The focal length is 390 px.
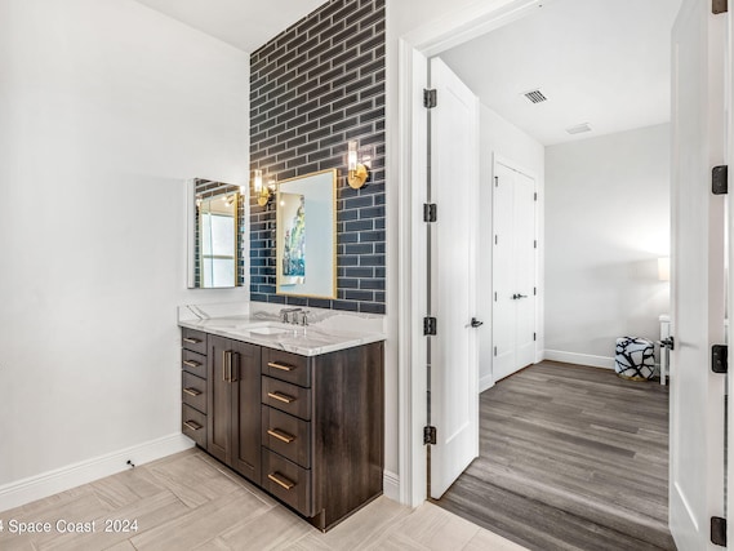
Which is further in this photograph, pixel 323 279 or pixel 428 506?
pixel 323 279

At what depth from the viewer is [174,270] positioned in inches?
111

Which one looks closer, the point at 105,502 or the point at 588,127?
the point at 105,502

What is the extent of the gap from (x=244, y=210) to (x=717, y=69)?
293 centimetres

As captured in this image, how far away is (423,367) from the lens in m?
2.17

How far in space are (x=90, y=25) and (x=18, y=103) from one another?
68 centimetres

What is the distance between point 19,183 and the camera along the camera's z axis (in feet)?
7.15

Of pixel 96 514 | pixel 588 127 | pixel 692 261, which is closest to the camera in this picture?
pixel 692 261

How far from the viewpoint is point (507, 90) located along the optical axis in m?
3.70

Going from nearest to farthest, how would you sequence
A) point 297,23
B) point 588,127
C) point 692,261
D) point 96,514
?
point 692,261
point 96,514
point 297,23
point 588,127

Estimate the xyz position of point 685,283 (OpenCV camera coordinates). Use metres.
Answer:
(1.36, 0.03, 1.67)

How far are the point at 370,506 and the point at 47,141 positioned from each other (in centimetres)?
276

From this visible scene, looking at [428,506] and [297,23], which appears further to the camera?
[297,23]

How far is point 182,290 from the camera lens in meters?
2.86

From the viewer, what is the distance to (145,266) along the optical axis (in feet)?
8.75

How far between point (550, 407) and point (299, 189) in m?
2.94

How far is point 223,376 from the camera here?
239 centimetres

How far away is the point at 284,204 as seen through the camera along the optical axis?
2.90m

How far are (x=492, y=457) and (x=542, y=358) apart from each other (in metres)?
3.16

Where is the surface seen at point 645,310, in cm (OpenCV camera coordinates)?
(336, 42, 471)

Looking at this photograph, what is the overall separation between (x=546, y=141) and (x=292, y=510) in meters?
5.17

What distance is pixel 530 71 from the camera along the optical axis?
331cm

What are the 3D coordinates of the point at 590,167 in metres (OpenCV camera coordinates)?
(2.89, -1.40, 5.07)
